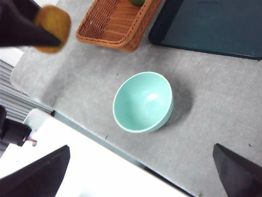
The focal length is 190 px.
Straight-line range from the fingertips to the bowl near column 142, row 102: 28.7 cm.
